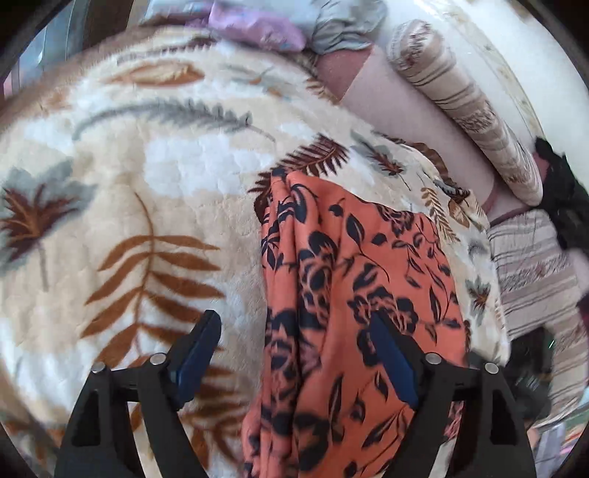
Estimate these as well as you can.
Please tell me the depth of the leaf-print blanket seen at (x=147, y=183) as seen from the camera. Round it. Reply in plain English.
6 in.
